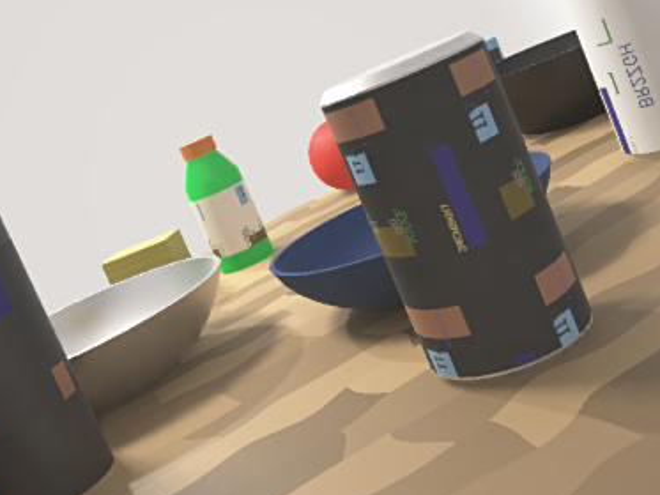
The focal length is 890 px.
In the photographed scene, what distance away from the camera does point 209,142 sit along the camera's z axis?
731 mm

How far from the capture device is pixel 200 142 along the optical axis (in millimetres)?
726

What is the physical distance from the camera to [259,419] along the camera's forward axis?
15.56 inches

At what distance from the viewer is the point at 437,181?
0.314m

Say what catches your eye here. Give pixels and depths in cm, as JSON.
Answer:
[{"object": "can", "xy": [459, 211], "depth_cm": 31.6}, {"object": "jar", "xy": [646, 38], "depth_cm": 51.4}, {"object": "bottle", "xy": [223, 207], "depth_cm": 72.6}]

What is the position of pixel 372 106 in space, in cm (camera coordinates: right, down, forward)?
(1.5, -5.0, 31.1)

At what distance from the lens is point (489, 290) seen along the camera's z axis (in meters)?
0.322

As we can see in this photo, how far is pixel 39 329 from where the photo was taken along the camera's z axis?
0.393 metres

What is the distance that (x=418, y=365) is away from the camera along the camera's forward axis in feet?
1.254

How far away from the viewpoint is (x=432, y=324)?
33.7 cm
